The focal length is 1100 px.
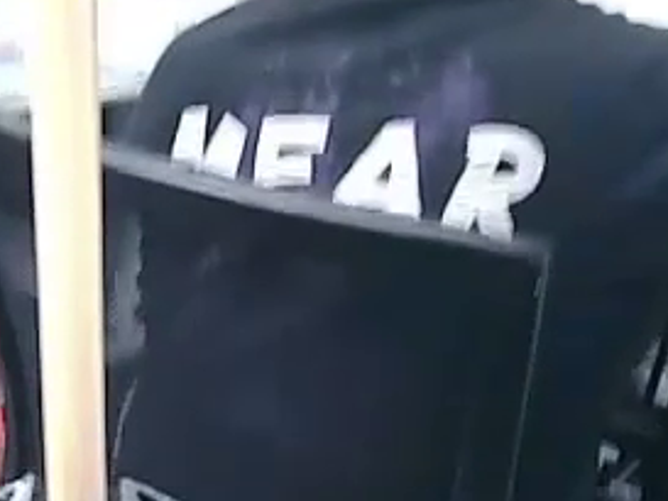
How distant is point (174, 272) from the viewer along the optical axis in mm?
694

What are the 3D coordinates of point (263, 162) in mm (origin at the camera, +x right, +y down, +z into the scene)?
(-46, -57, 724)

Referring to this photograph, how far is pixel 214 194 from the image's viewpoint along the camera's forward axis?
64.9 centimetres

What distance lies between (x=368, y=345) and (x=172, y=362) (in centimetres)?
14.5

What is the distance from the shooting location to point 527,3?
2.311 feet

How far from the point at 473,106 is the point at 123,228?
0.741 ft

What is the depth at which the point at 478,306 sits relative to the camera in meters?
0.612

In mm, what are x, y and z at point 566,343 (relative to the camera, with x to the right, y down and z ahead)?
(140, 57, 696)

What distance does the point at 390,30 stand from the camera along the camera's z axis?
0.717m

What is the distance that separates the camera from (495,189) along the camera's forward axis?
2.208 feet

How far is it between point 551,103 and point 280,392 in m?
0.234

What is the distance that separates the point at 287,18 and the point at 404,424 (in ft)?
0.934

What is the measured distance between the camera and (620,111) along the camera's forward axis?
0.671m

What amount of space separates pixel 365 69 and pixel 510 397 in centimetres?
22.5

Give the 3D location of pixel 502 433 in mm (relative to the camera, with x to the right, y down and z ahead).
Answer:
(95, 105, 641)

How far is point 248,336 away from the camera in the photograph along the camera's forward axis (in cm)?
68.5

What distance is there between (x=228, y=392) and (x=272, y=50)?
0.231 m

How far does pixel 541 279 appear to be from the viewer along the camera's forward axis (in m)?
0.591
